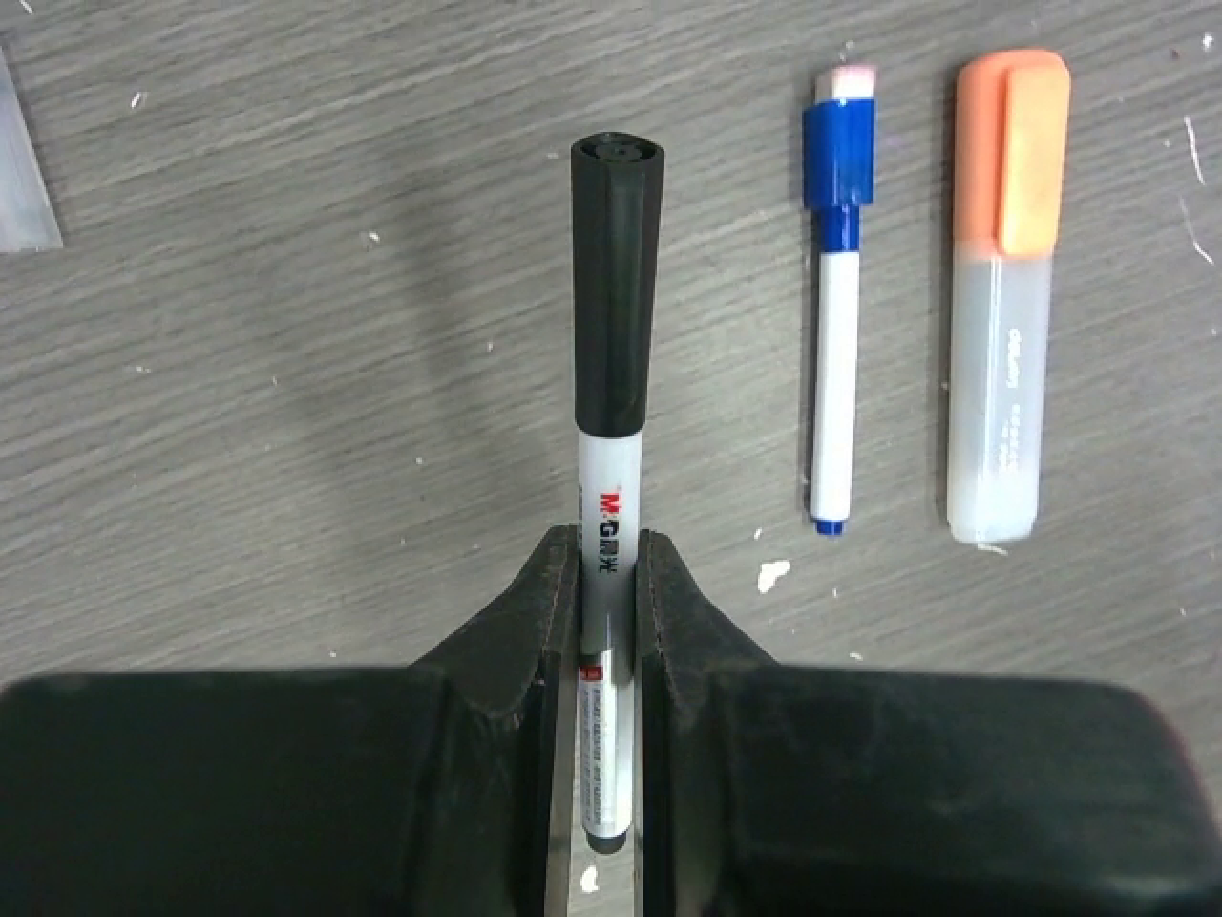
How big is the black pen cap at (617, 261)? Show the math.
Actual size ≈ 4.1 cm
Edges: (617, 134), (617, 436)
Size in the image = 436 - 134 = 302 px
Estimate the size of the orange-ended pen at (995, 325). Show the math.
Actual size ≈ 11.7 cm
Edges: (978, 543), (1017, 50)
Size in the image = √((1017 - 978)² + (543 - 50)²) = 495 px
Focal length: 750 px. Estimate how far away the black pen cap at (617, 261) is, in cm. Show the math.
Distance = focal length × actual size / size in the image = 750 × 4.1 / 302 = 10.2 cm
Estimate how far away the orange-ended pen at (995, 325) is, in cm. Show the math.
Distance = focal length × actual size / size in the image = 750 × 11.7 / 495 = 17.7 cm
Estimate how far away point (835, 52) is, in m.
0.172
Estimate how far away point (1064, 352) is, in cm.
19.8
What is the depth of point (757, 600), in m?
0.204
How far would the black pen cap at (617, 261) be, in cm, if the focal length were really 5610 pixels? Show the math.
Distance = focal length × actual size / size in the image = 5610 × 4.1 / 302 = 76.2 cm
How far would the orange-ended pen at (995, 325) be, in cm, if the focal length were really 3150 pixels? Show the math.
Distance = focal length × actual size / size in the image = 3150 × 11.7 / 495 = 74.5 cm
